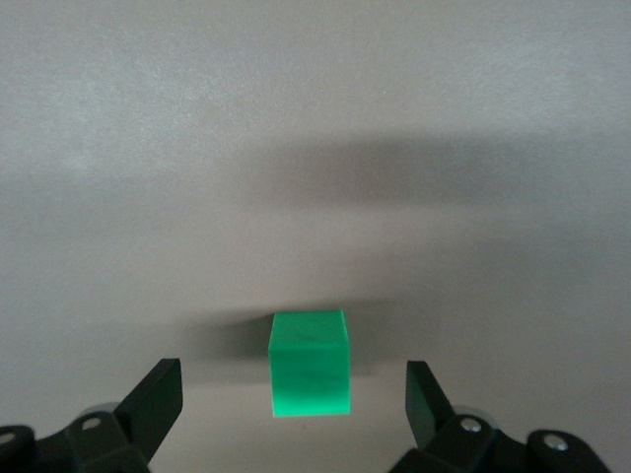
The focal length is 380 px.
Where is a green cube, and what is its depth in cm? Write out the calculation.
Location: (310, 352)
Opposite edges: (307, 312), (311, 415)
Size in the image = √((311 - 307)² + (415 - 312)²) = 103 px
True size ≈ 4.5 cm
Distance = focal length × true size / size in the image = 380 × 4.5 / 103 = 16.6 cm
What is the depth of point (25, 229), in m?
0.170
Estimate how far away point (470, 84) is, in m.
0.161
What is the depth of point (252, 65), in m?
0.157
